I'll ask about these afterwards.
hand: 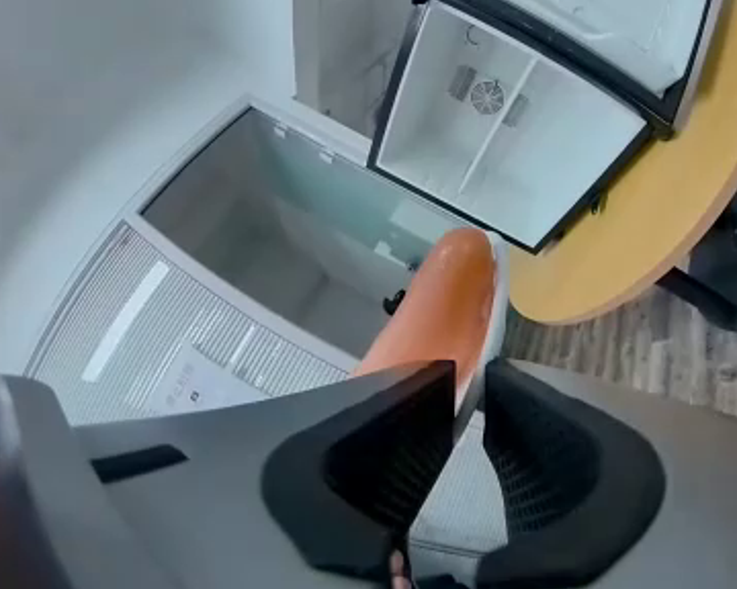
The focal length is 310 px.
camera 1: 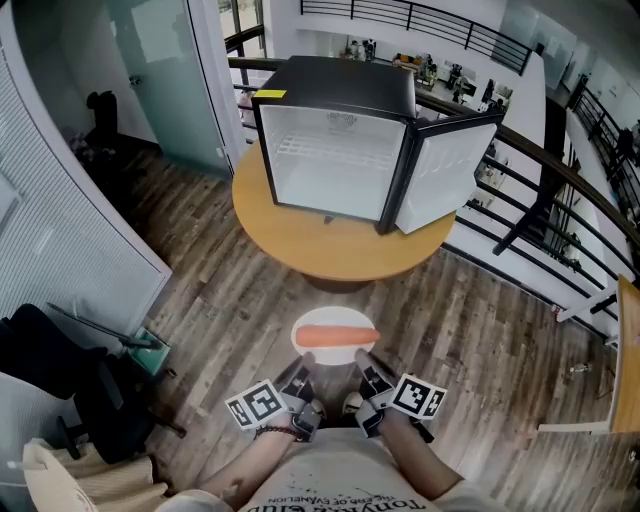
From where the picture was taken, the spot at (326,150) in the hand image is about one hundred seventy centimetres away.
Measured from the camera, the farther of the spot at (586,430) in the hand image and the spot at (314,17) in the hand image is the spot at (314,17) in the hand image.
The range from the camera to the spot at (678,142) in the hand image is twenty-seven centimetres.
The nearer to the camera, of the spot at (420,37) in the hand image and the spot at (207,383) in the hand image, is the spot at (420,37) in the hand image.
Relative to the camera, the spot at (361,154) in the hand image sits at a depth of one hundred sixty-five centimetres.
